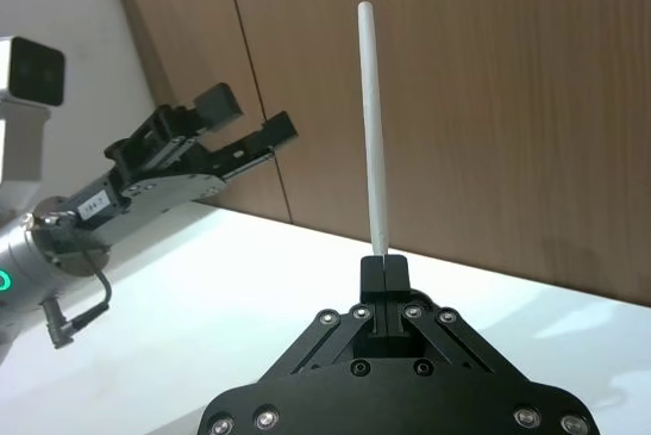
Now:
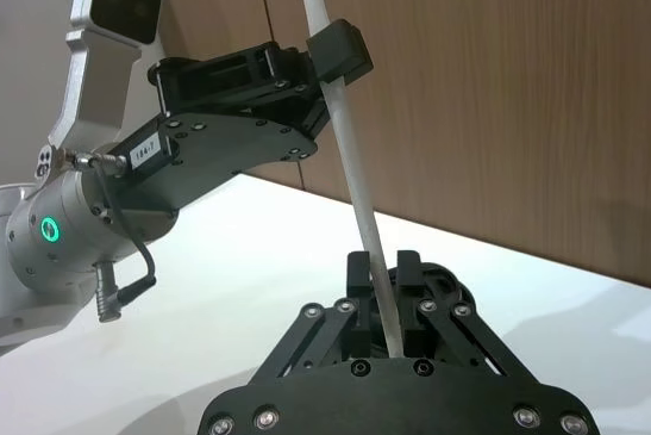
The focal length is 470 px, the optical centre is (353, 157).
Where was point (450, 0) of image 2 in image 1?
[416, 42]
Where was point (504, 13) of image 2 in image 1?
[465, 52]
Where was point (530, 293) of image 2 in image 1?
[509, 313]
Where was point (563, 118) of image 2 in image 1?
[527, 145]
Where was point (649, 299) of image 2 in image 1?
[620, 312]
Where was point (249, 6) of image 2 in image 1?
[232, 52]
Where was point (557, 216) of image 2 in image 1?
[530, 237]
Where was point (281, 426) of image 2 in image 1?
on the gripper
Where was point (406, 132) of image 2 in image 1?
[385, 165]
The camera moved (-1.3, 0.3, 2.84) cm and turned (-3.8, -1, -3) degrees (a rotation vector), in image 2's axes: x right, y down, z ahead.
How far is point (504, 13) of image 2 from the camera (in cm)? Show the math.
In image 1: (465, 52)
Lens distortion: small
Corrected for the turn = (465, 52) rotated by (3.8, 1, 3) degrees = (482, 25)
Shift in x = 482 − 504 = -22 px
Pixels from centre = 482 − 353 = 129 px
Depth = (focal length × move right − pixels from centre × move ahead) / shift = (470 × (-1.3) − 129 × 2.84) / (-22) = (-611 − 366.36) / (-22) = -977.36 / (-22) = 44.4 cm
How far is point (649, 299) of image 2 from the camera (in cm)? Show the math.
In image 1: (620, 312)
Lens distortion: small
Corrected for the turn = (620, 312) rotated by (3.8, 1, 3) degrees = (618, 293)
Shift in x = 618 − 649 = -31 px
Pixels from centre = 618 − 353 = 265 px
Depth = (focal length × move right − pixels from centre × move ahead) / shift = (470 × (-1.3) − 265 × 2.84) / (-31) = (-611 − 752.6) / (-31) = -1363.6 / (-31) = 44.0 cm
